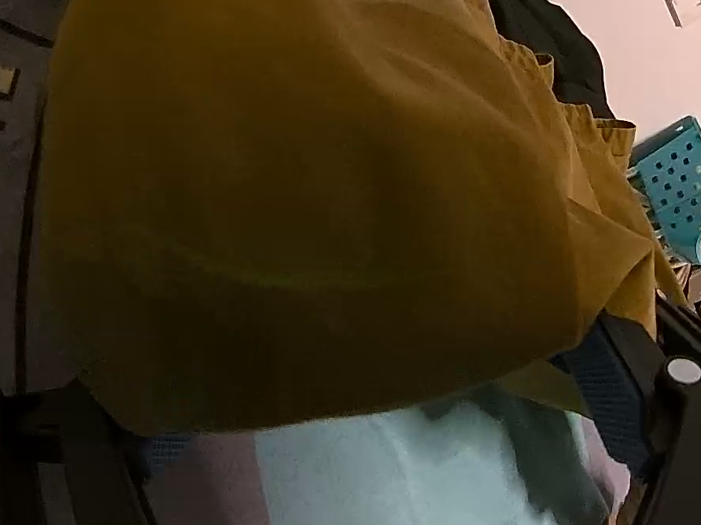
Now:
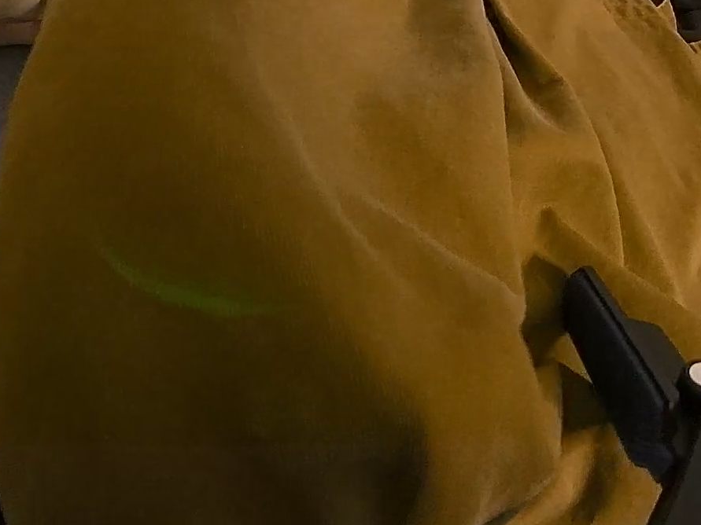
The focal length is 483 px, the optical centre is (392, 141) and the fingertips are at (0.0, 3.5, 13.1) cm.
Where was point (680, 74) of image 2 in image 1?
[544, 123]
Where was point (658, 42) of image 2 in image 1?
[532, 88]
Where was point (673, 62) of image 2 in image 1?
[540, 108]
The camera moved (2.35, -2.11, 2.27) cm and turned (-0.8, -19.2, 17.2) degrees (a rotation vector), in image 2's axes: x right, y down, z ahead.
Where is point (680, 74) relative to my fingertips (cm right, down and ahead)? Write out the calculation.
In image 1: (544, 123)
Lens distortion: too large to triangulate
Depth by eye: about 20.8 cm
Right of the camera: about 14.3 cm
Down from the camera: about -3.4 cm
From the fingertips = (right, down, depth) - fingertips = (14.3, -3.4, 20.8) - (0.0, 3.5, 13.1) = (14.3, -6.9, 7.7) cm
Between the fingers? no
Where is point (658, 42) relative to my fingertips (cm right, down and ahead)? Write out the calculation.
In image 1: (532, 88)
Lens distortion: too large to triangulate
Depth by eye: about 22.2 cm
Right of the camera: about 13.9 cm
Down from the camera: about -5.2 cm
From the fingertips = (right, down, depth) - fingertips = (13.9, -5.2, 22.2) - (0.0, 3.5, 13.1) = (13.9, -8.7, 9.1) cm
Between the fingers? no
